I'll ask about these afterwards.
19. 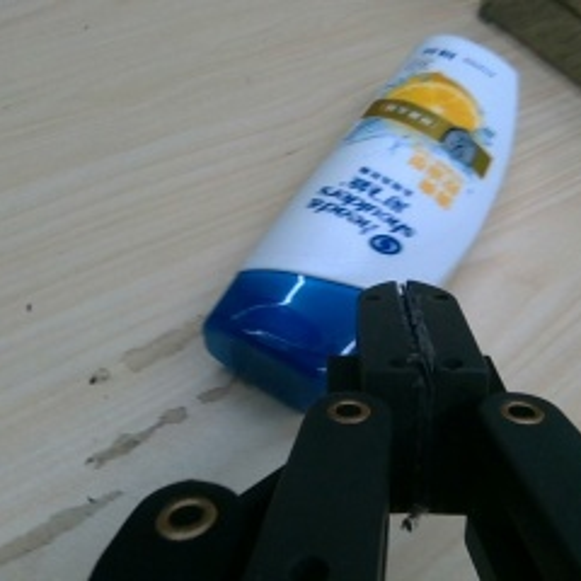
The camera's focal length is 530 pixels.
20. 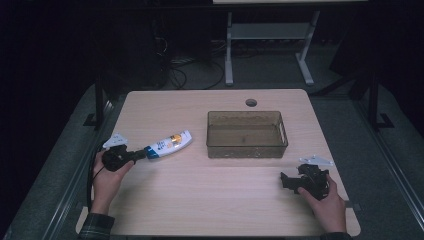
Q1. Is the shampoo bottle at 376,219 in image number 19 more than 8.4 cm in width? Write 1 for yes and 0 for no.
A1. 0

